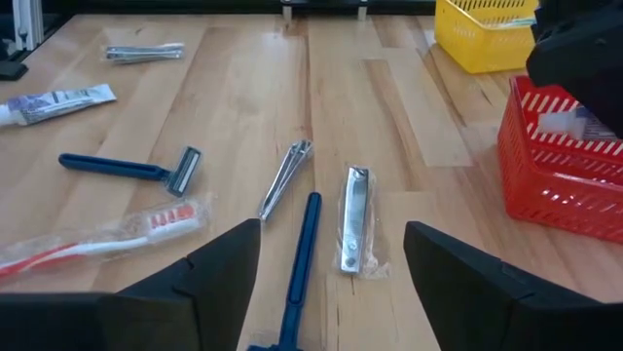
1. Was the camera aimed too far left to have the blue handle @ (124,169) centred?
No.
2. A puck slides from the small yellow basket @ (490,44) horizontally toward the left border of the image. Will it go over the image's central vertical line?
Yes.
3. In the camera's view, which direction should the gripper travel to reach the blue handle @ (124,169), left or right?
Left.
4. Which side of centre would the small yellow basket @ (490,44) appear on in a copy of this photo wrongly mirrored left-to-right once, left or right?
Left.
